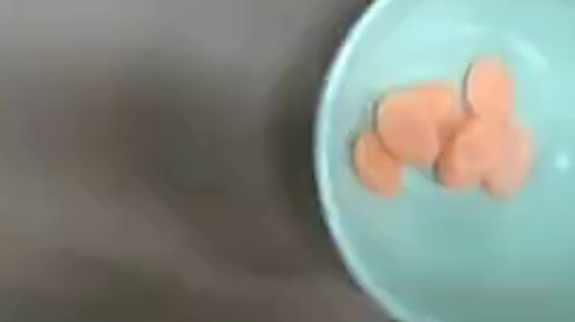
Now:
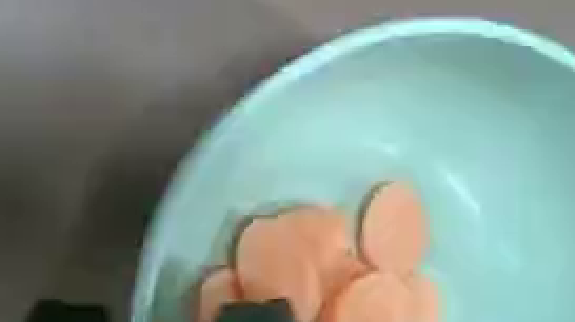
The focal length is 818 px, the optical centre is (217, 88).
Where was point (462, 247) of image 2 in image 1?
[541, 86]
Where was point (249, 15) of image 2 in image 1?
out of view
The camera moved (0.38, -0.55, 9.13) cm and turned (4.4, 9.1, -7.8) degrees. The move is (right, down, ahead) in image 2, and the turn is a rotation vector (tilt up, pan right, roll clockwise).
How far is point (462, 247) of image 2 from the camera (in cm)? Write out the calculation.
Match in image 1: (541, 86)
Lens distortion: small
Without the rotation = (541, 86) rotated by (-4.4, -9.1, 7.8) degrees = (393, 181)
Disparity in x = 393 − 462 = -69 px
Pixels from centre = 393 − 217 = 176 px
Depth = (focal length × move right − pixels from centre × move ahead) / disparity = (818 × 0.38 − 176 × 9.13) / (-69) = (310.84 − 1606.88) / (-69) = -1296.04 / (-69) = 18.8 cm
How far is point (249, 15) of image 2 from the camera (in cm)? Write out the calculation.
Match in image 1: out of view, so can't triangulate
Estimated depth ≈ 19.8 cm
